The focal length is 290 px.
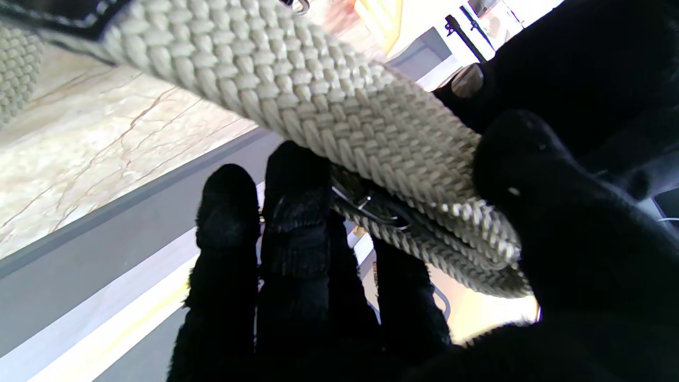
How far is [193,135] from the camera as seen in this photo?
0.360 meters

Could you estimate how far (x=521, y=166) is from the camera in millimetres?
69

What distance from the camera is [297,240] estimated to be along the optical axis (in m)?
0.078

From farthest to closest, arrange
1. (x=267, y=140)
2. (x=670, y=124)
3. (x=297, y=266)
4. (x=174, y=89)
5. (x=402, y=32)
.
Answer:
(x=267, y=140) → (x=402, y=32) → (x=174, y=89) → (x=670, y=124) → (x=297, y=266)

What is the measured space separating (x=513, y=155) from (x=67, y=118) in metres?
0.271

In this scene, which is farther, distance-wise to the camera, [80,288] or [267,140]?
[267,140]

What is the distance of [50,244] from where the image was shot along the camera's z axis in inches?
12.13

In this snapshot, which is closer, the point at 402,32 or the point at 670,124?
the point at 670,124

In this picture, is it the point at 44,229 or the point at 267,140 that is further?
the point at 267,140

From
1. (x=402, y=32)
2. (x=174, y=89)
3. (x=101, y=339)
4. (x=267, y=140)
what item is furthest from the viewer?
(x=267, y=140)

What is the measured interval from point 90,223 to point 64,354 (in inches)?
5.38

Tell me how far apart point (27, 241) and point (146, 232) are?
0.104m

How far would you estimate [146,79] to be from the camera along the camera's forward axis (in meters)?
0.226

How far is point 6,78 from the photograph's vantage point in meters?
0.121

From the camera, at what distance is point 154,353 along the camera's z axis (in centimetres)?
30.0

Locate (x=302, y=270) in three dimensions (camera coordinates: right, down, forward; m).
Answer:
(-0.010, 0.021, 0.077)

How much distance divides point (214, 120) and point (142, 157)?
0.302ft

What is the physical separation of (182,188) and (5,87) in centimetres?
29.1

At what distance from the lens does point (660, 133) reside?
0.101 m

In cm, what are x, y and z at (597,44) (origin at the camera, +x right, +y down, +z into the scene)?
(10.3, -5.9, 11.4)

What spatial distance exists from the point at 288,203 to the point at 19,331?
1.217 feet

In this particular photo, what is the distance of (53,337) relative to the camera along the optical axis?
0.275 meters

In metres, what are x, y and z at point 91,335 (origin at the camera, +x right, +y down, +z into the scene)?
(-0.249, 0.145, 0.287)
